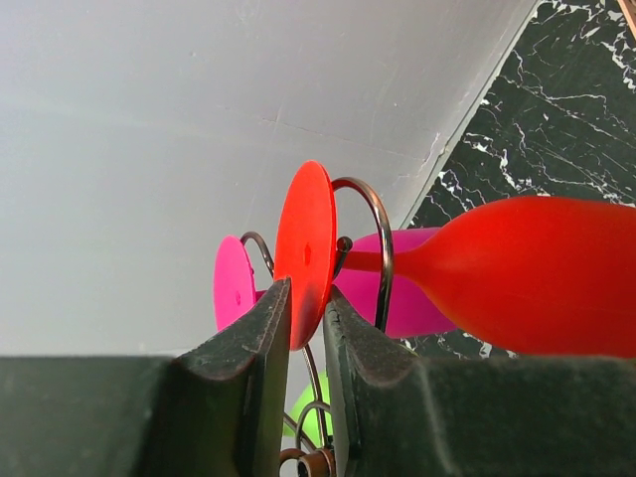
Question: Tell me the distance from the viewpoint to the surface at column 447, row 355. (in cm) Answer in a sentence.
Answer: The surface at column 447, row 355 sits about 51.5 centimetres away.

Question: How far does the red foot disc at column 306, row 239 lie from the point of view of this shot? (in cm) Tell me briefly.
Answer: Maybe 15.4 centimetres.

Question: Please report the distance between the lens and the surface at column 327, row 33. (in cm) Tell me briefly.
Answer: Roughly 41.0 centimetres from the viewpoint.

